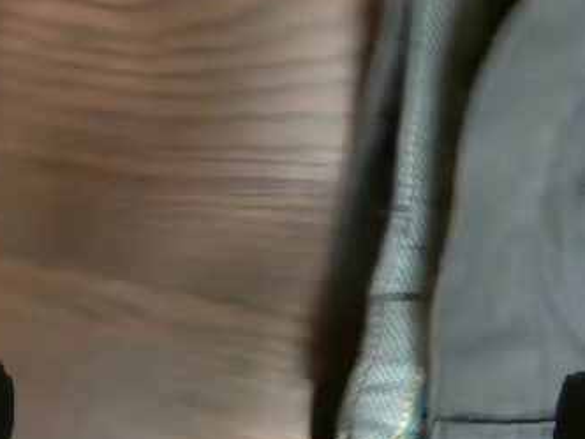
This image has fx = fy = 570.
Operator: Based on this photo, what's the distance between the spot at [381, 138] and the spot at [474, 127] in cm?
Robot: Just about 3.5 centimeters.
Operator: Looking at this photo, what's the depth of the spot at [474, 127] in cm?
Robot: 21.0 centimeters or so.
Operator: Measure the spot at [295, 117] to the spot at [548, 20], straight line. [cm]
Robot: 9.9 centimeters or so.
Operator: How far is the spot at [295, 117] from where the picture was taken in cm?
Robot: It's roughly 20.7 centimeters from the lens.
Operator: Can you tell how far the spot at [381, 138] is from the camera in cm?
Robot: The camera is 20.9 centimeters from the spot at [381, 138].
